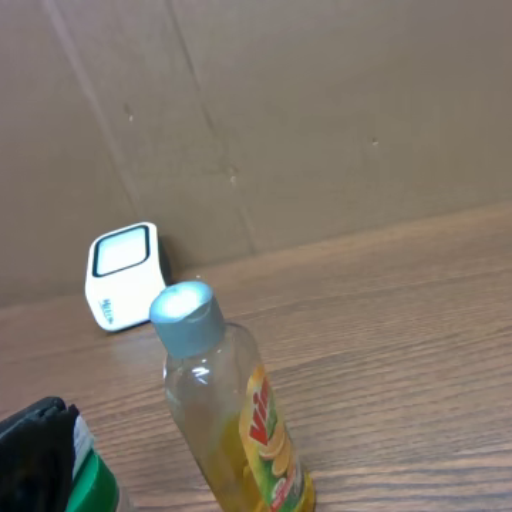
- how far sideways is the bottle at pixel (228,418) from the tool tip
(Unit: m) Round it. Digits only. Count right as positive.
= -0.04
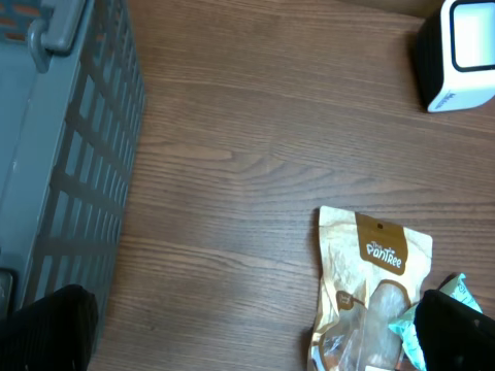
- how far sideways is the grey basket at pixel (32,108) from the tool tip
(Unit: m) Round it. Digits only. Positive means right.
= -0.09
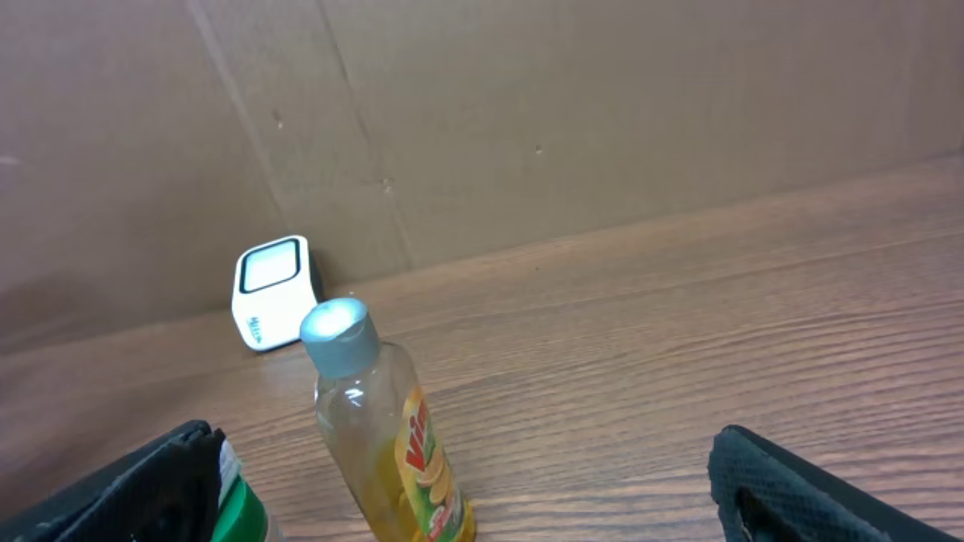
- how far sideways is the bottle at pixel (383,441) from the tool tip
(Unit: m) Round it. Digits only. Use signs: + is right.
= -0.04
